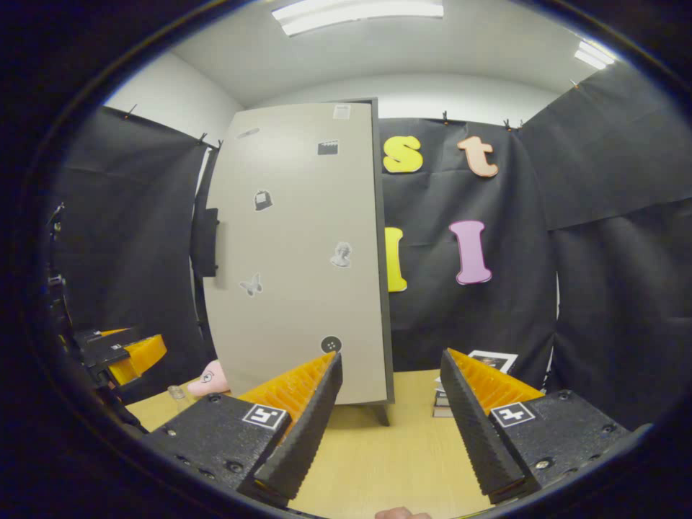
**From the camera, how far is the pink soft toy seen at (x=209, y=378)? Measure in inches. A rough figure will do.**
Roughly 24 in.

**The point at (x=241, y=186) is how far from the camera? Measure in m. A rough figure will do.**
Roughly 0.46 m.

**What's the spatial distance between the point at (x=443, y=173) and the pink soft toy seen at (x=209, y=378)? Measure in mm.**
Roughly 1356 mm.

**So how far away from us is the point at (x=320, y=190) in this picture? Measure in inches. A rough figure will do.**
Roughly 18 in.

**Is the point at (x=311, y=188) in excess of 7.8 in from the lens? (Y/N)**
Y.

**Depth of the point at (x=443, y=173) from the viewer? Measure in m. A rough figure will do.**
Roughly 0.92 m.

